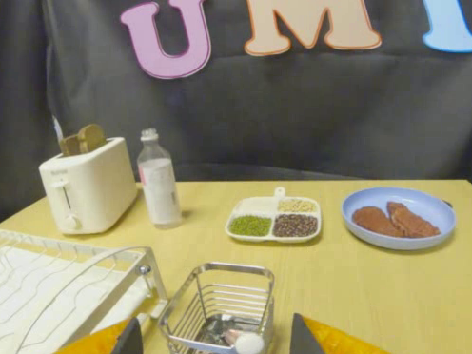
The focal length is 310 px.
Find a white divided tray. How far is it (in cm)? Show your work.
Position in the image: (265, 207)
Edge pixels: (229, 214), (321, 214)
Span in the image = 321 - 229 = 92 px
True span ~ 15.8 cm
Distance = focal length * true span / span in the image = 310 * 15.8 / 92 = 53.2 cm
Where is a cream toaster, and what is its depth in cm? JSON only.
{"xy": [87, 179], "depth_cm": 52.4}
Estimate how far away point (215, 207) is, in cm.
60.7
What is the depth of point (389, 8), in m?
0.522
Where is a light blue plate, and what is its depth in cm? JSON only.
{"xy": [422, 203], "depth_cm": 45.8}
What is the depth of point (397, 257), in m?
0.372
